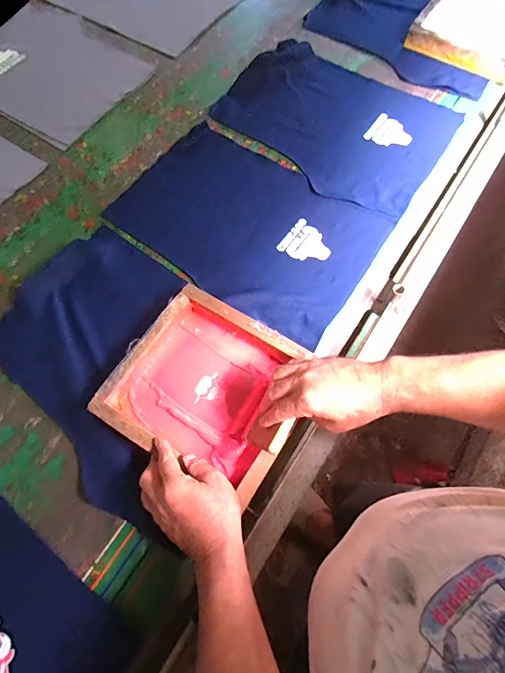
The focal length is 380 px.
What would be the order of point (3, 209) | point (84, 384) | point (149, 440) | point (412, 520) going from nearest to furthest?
1. point (412, 520)
2. point (149, 440)
3. point (84, 384)
4. point (3, 209)

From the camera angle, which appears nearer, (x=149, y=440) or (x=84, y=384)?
(x=149, y=440)

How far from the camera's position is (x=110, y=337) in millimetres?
629

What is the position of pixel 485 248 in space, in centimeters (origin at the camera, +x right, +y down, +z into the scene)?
(114.0, -43.4, 189.5)

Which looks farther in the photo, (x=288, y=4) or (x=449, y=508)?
(x=288, y=4)

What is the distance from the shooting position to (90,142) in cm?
79.6

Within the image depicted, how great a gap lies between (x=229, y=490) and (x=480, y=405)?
29.1 cm

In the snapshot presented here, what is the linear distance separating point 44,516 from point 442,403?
537 mm

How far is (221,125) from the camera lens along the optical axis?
0.812m

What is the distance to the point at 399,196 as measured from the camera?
0.745m

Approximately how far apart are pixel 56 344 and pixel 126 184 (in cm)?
35.7

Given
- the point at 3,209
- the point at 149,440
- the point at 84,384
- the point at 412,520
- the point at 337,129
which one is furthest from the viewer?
the point at 337,129

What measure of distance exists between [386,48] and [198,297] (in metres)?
0.799

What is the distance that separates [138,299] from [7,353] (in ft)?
0.745

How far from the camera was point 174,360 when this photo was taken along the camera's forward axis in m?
0.617

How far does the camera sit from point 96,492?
54.4 cm

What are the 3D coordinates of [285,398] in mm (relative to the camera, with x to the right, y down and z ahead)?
(39, 75, 465)

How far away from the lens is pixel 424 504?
0.391 m

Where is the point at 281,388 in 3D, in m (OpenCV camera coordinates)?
(0.035, 0.064, 0.476)

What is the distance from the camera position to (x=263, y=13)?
3.153 ft

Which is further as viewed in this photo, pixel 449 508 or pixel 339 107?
pixel 339 107

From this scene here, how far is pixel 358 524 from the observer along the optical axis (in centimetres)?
40.9

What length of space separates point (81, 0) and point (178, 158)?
624mm
